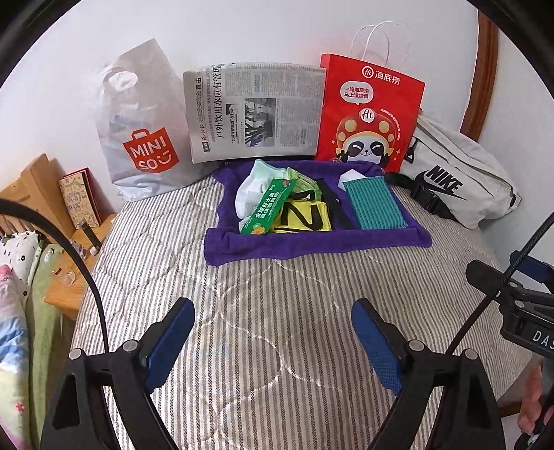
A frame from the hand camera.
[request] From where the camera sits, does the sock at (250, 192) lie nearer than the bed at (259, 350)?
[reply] No.
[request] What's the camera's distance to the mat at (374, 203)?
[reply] 0.367m.
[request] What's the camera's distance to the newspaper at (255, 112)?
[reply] 0.390m.
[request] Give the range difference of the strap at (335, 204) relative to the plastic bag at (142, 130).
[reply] 0.116m.
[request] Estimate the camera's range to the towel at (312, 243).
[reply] 0.314m.
